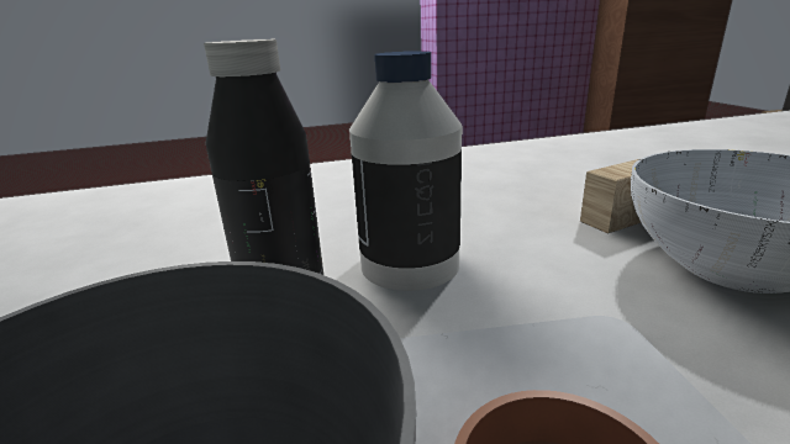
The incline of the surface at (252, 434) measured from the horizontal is 0 deg.
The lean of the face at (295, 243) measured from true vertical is 0 deg.
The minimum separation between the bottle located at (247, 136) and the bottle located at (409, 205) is 3cm.
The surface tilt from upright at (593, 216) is 0 deg.
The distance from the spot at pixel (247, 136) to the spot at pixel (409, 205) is 9cm.
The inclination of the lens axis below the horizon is 24 deg.
